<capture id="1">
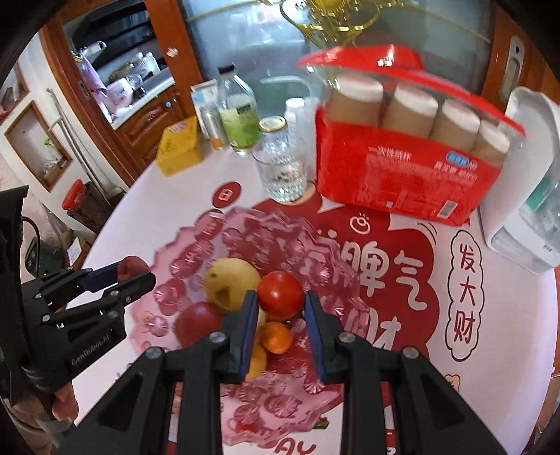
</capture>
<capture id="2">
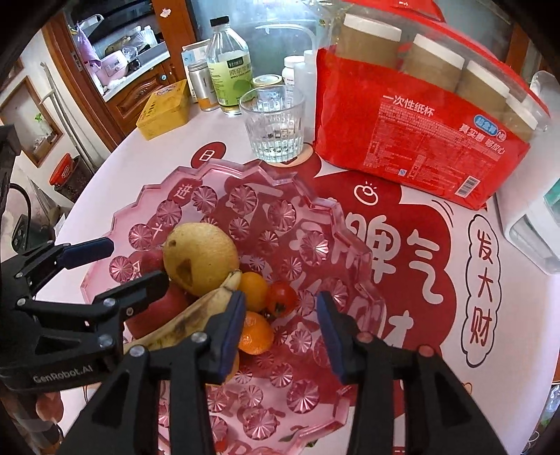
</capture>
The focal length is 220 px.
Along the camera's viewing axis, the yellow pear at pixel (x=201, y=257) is 16.3 centimeters out.
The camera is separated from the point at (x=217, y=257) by 16.6 centimeters.
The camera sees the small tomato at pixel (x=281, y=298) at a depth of 16.7 centimeters.
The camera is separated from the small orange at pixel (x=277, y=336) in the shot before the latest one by 21.5 centimeters.
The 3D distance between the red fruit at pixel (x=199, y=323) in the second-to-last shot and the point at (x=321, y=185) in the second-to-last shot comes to 26.3 centimeters.
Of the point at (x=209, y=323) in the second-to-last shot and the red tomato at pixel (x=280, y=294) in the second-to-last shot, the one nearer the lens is the red tomato at pixel (x=280, y=294) in the second-to-last shot.
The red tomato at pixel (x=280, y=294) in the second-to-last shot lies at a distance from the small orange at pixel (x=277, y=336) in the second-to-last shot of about 12.6 centimeters.
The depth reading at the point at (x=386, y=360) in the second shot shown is 6.2 centimeters.
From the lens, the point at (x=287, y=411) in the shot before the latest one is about 16.3 centimeters away.
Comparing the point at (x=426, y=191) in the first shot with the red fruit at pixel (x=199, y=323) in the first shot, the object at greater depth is the point at (x=426, y=191) in the first shot.
